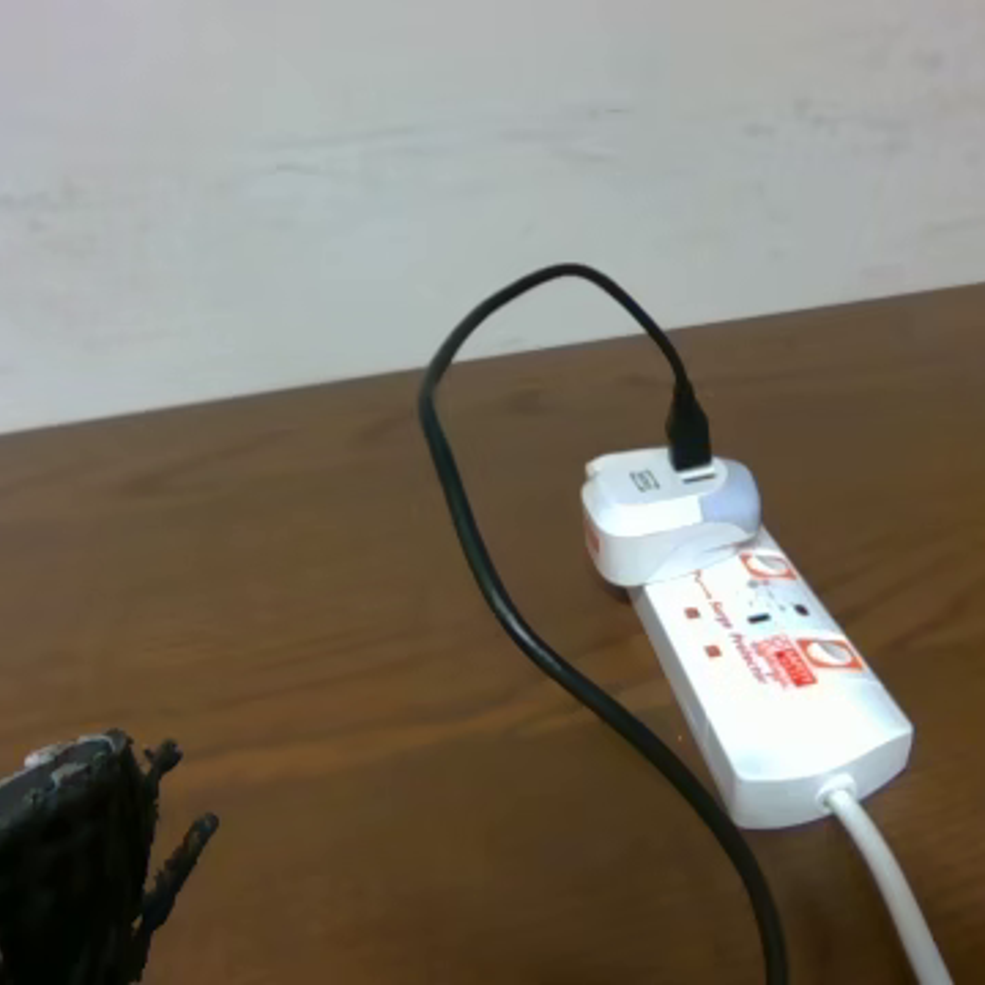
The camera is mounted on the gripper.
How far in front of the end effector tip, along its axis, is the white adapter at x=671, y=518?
Roughly 0.234 m ahead of the tips.
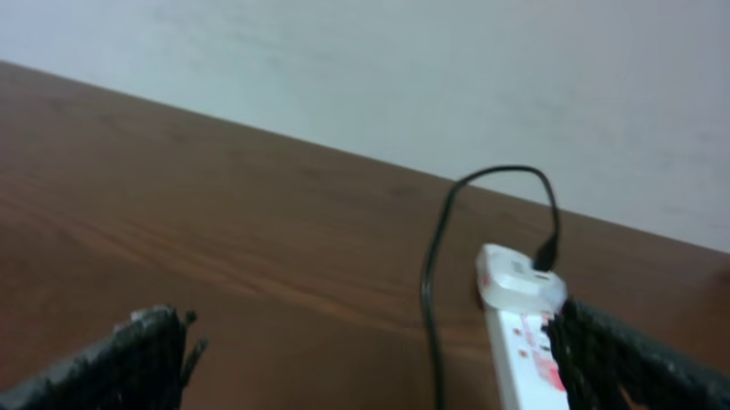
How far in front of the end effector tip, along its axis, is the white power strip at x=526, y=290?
Roughly 0.185 m ahead of the tips.
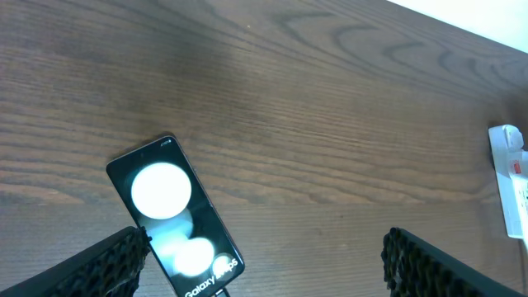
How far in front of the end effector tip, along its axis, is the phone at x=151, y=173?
Roughly 0.154 m ahead of the tips.
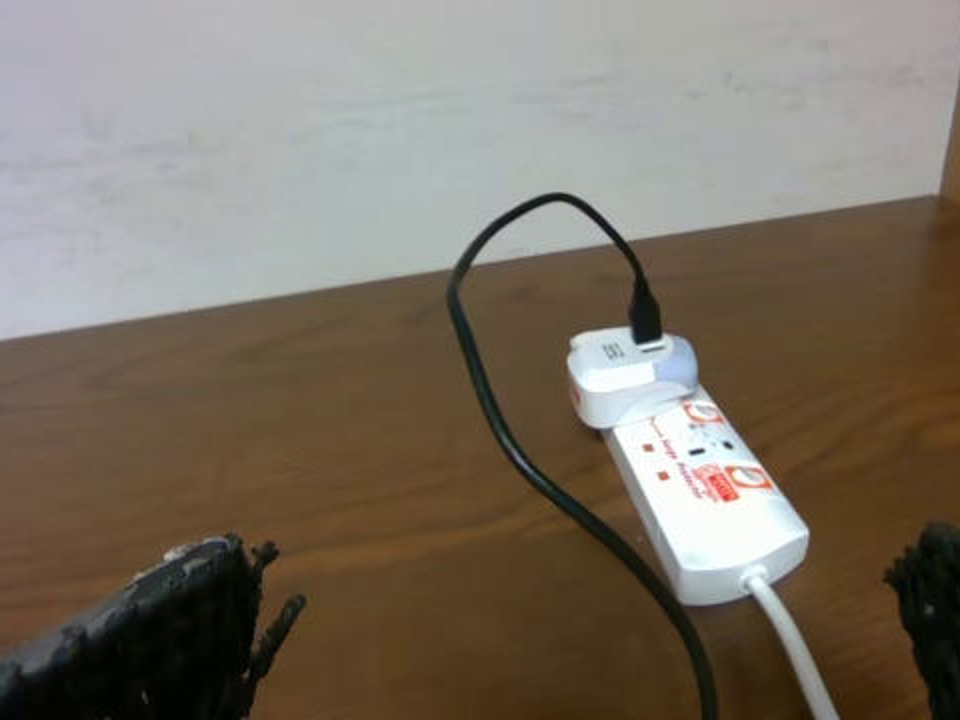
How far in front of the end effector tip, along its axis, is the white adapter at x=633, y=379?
Roughly 0.234 m ahead of the tips.
